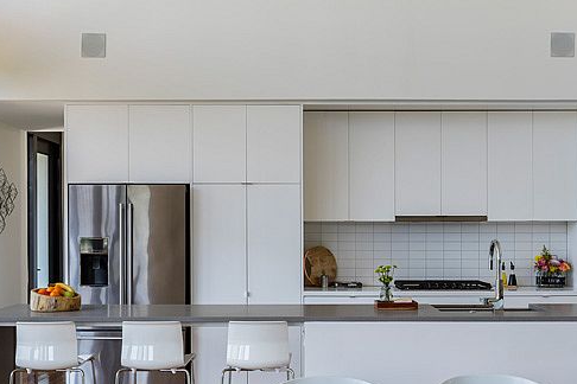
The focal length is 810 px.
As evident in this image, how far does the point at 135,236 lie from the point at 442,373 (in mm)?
2648

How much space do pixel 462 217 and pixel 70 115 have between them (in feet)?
10.4

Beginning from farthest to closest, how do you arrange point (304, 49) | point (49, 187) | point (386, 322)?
point (49, 187)
point (304, 49)
point (386, 322)

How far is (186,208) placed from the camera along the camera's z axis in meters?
6.13

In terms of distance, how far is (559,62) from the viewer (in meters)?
5.97

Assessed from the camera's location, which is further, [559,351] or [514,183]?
[514,183]

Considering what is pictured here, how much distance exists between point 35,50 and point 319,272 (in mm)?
2835

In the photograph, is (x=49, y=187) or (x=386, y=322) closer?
(x=386, y=322)

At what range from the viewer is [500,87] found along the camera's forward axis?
236 inches

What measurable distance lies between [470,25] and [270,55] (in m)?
1.51

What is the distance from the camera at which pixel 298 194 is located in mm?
6209

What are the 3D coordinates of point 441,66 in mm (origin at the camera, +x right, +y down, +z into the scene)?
(1136, -932, 6022)

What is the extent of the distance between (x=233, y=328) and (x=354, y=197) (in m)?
2.50

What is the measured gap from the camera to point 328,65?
6.05m

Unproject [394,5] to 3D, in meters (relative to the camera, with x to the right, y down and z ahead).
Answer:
(0.79, -1.39, 6.05)

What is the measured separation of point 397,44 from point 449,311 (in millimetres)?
2280

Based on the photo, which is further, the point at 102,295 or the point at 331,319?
the point at 102,295

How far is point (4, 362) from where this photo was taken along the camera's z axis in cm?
468

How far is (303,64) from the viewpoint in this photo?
19.9ft

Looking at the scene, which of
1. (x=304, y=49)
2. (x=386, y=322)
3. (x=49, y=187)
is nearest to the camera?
(x=386, y=322)

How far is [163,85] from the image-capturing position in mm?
6086

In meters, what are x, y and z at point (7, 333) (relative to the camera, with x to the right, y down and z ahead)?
(-1.58, 0.80, 4.66)

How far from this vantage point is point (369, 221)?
6750 mm
